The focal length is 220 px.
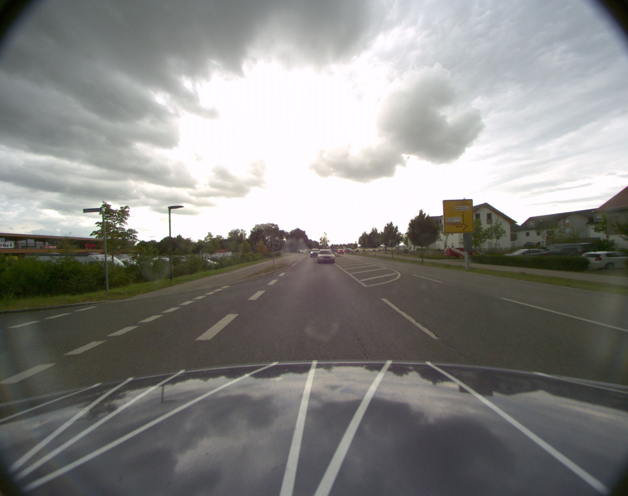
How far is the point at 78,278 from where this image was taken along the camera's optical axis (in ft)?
35.8

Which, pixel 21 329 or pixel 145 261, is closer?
pixel 21 329

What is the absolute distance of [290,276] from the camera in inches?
506

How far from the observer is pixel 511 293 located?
25.0 feet

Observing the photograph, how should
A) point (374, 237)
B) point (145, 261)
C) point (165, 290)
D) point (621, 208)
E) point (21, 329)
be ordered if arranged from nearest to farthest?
point (21, 329) < point (165, 290) < point (145, 261) < point (621, 208) < point (374, 237)

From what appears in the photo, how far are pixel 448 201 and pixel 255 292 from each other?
17.6 m

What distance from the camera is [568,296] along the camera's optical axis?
23.7 feet

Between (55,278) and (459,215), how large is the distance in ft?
86.4

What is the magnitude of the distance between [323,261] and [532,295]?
16767 mm

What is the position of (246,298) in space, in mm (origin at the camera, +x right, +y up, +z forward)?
(-2363, -1641, 7593)

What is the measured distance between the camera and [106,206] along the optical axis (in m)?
13.6

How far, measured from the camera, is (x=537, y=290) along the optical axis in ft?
26.9

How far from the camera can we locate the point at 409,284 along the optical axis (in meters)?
9.56

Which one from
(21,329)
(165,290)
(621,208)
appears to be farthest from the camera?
(621,208)

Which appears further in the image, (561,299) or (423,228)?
(423,228)

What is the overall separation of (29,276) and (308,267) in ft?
49.7

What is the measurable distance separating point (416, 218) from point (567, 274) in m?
15.1

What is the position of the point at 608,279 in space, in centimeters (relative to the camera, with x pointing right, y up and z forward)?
(1747, -173, 1312)

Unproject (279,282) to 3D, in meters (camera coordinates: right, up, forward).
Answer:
(-1.75, -1.57, 10.77)

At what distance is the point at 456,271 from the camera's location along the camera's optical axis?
15092 millimetres

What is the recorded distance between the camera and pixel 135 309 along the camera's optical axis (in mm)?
6875

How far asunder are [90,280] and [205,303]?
8.91 metres

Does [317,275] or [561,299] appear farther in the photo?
[317,275]
